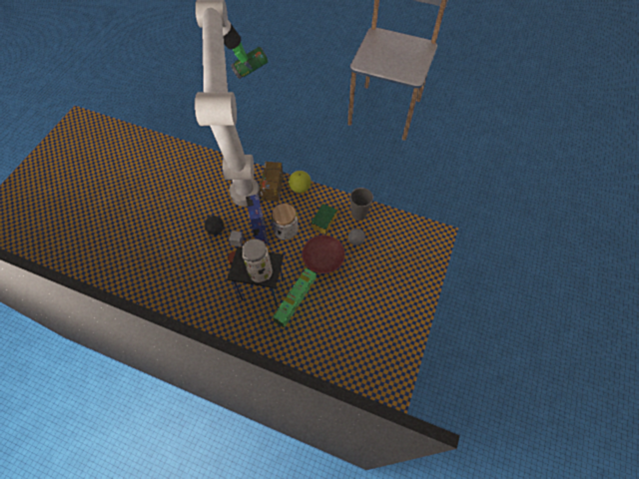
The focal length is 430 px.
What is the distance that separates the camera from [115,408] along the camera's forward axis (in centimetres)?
204.5

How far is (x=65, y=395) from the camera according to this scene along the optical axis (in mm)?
2074

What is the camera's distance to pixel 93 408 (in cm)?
204.5

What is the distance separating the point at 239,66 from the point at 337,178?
114.5cm

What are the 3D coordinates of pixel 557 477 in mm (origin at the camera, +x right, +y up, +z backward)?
(1048, -1048, -1906)

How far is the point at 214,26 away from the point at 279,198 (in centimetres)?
58.5

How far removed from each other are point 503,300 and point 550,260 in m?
0.392

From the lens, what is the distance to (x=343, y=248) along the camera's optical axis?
1430 mm

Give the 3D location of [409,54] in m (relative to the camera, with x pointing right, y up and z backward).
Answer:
(0.539, 1.105, -2.583)

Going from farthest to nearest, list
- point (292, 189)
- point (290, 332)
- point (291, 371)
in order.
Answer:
point (292, 189), point (290, 332), point (291, 371)

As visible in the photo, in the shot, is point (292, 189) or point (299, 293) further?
point (292, 189)

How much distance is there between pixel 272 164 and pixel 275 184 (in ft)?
0.294

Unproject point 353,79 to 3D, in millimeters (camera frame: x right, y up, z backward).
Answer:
(206, 958, -2589)

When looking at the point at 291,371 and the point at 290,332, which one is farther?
the point at 290,332

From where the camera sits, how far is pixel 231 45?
1569 millimetres

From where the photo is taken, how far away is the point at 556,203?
2615mm

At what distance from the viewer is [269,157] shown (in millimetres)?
2789

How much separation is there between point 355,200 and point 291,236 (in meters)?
0.258

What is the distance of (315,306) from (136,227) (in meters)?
0.689

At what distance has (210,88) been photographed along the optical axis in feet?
3.716

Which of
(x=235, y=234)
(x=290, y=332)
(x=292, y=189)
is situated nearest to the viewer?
(x=290, y=332)

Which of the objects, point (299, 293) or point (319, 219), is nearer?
point (299, 293)

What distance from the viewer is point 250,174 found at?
4.627ft
